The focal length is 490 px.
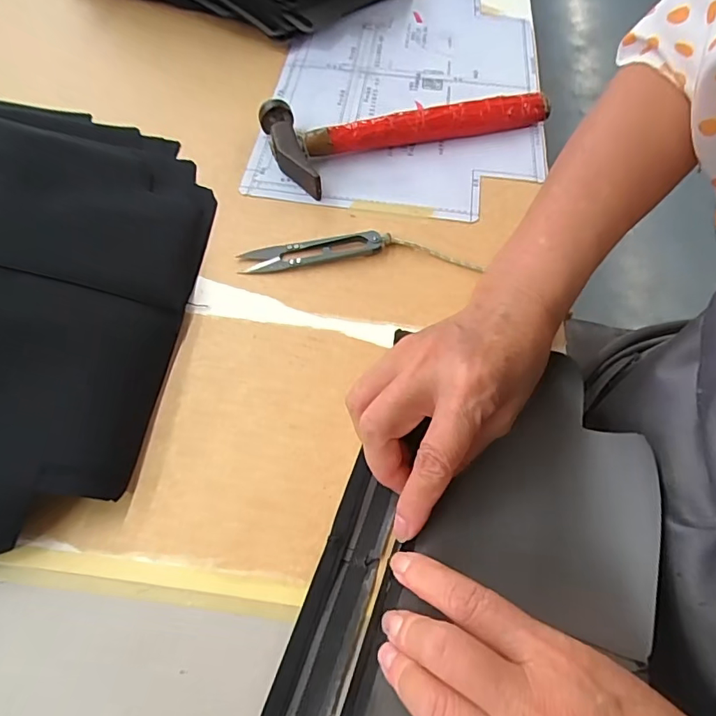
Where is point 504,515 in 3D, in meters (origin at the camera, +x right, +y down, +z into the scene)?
(0.081, 0.087, 0.269)

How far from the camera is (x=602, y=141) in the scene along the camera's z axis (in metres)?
0.303

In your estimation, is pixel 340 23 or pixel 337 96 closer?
pixel 337 96

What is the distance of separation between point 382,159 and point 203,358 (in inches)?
8.94

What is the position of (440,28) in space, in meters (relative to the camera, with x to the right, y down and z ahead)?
(0.088, -0.351, 0.518)

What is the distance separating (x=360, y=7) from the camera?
1.738ft

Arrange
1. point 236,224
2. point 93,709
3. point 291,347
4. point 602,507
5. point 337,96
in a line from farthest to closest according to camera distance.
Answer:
point 337,96 → point 236,224 → point 291,347 → point 602,507 → point 93,709

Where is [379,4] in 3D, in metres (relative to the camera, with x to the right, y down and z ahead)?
(0.023, -0.387, 0.533)

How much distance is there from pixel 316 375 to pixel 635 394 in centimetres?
20.5

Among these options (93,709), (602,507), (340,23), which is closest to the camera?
(93,709)

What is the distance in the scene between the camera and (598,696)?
0.584 feet

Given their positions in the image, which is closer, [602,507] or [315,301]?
[602,507]

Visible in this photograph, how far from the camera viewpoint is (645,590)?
243mm

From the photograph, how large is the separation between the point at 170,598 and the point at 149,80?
0.459m

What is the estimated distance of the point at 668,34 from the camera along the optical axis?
29.2 cm

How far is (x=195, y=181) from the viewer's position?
39.7cm

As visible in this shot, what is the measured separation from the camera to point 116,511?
0.868 feet

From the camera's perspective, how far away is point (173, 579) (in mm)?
249

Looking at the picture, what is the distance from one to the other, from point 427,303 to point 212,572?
0.699 ft

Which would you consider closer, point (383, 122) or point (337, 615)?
point (337, 615)

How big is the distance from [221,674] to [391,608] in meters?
0.086

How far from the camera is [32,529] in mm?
257

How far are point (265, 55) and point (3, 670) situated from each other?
521 millimetres
